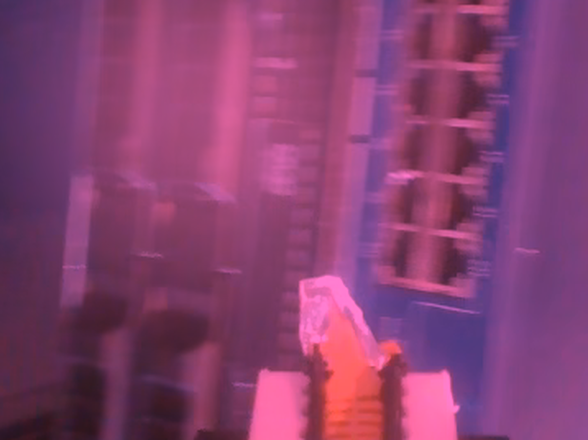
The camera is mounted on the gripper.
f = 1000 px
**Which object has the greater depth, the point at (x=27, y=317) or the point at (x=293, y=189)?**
the point at (x=27, y=317)

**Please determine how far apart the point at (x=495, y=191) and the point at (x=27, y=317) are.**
26.9 centimetres

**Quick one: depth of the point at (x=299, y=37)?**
26.0 centimetres

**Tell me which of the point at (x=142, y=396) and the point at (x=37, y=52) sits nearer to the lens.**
the point at (x=142, y=396)

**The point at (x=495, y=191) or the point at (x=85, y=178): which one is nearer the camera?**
the point at (x=495, y=191)

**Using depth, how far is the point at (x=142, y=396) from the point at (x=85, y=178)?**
6.5 centimetres

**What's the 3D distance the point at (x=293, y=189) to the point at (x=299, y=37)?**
4.0 centimetres

